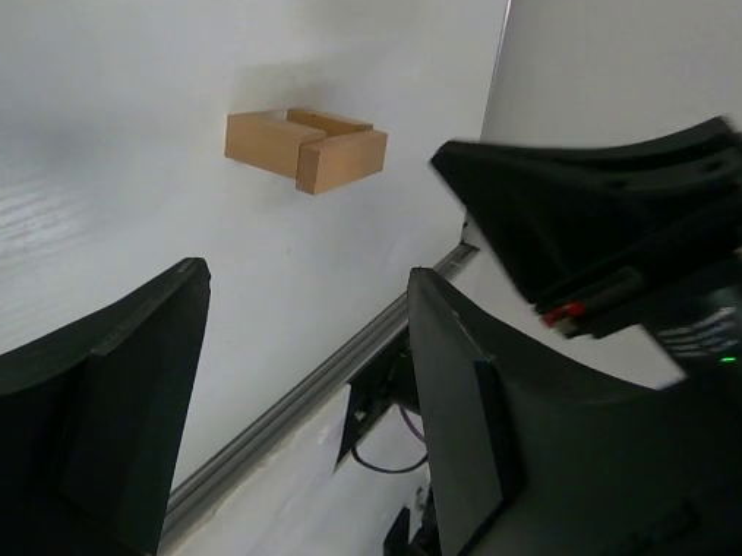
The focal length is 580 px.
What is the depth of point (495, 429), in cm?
6.9
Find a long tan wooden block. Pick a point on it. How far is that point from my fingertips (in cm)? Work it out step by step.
Where the fingertips would meet: pixel (304, 274), depth ≈ 14.9 cm
Long tan wooden block: pixel (332, 161), depth ≈ 30.4 cm
Forward = object depth − fingertip depth = 30.4 − 14.9 = 15.5 cm
Right of the fingertips ≈ 0.9 cm
Down from the fingertips ≈ -4.2 cm
Straight-line distance = √(forward² + right² + down²) = √(15.5² + 0.9² + (-4.2)²) = 16.1 cm
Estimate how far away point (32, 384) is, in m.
0.071
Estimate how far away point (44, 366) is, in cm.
8.0
